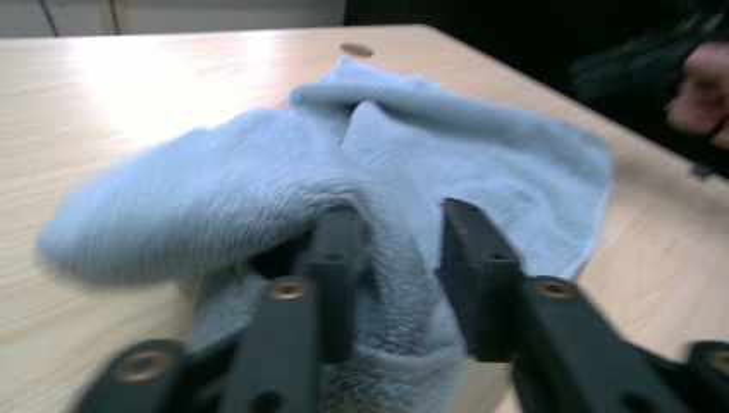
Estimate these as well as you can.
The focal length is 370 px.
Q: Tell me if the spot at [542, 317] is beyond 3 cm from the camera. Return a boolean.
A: True
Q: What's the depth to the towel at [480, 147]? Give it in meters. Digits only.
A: 0.37
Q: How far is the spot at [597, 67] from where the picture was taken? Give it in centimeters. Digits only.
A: 38
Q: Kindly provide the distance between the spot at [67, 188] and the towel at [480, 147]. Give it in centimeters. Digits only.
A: 34
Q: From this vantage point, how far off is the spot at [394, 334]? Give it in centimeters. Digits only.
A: 12
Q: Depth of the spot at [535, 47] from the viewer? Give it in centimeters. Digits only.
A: 96
